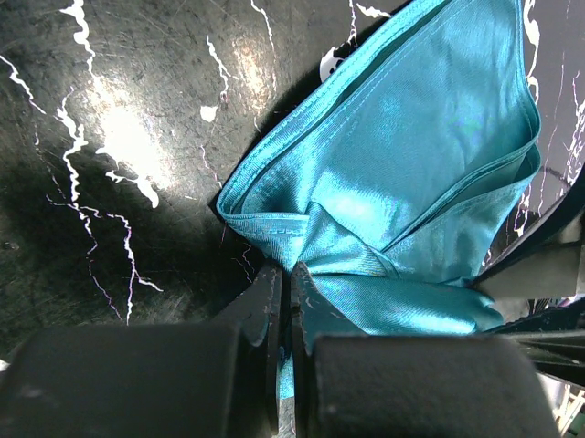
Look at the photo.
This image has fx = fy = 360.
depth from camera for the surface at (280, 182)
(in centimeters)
14.2 cm, roughly.
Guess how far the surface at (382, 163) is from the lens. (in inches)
I'd estimate 7.1 in.
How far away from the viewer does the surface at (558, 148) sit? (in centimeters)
Somewhere near 31.9 cm.
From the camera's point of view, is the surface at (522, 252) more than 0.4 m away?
No.
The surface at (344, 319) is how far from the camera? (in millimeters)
Approximately 87 mm.
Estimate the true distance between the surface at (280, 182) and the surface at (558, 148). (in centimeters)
Roughly 30.6 cm.
